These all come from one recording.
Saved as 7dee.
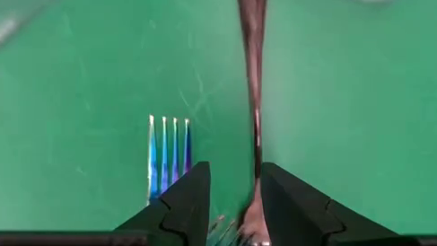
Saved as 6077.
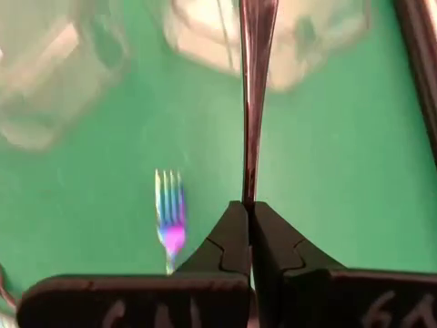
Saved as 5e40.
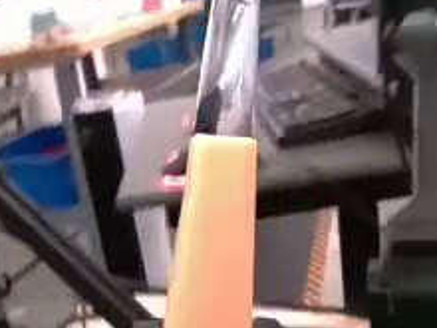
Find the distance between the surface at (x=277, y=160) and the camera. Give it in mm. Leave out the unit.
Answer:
808
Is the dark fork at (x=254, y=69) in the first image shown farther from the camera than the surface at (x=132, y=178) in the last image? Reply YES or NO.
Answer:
NO
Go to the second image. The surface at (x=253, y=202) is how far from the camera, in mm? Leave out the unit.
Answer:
103
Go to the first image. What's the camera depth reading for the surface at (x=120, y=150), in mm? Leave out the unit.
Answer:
181
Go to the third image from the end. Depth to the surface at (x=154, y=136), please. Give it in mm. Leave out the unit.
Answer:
179
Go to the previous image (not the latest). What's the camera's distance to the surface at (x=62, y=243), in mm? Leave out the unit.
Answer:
265
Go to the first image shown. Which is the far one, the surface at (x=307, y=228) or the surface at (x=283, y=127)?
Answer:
surface at (x=283, y=127)
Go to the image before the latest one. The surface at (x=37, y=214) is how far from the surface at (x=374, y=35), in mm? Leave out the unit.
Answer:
375
